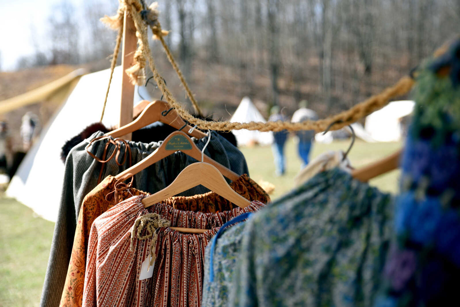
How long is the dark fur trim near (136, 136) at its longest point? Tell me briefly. Roughly 80 cm.
